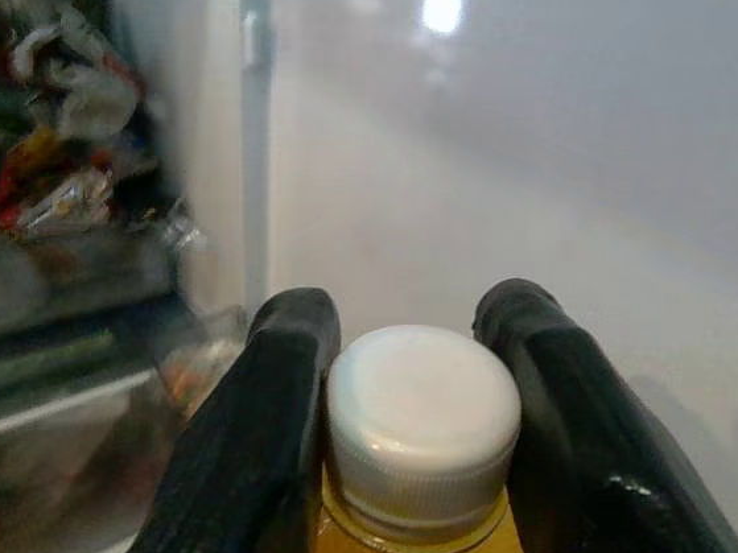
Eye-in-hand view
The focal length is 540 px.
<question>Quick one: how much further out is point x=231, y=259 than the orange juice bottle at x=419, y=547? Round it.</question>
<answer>0.47 metres</answer>
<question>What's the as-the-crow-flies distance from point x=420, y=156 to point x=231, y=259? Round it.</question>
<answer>0.31 metres</answer>
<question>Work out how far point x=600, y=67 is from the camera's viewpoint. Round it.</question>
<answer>0.20 metres</answer>
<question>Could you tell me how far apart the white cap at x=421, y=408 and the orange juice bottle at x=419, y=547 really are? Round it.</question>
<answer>0.02 metres</answer>
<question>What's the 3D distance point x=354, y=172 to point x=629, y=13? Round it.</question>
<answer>0.19 metres</answer>
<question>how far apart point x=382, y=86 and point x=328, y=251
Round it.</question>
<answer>0.13 metres</answer>
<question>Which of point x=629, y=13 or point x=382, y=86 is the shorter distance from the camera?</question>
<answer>point x=629, y=13</answer>
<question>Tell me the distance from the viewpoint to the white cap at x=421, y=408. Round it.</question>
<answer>0.07 metres</answer>
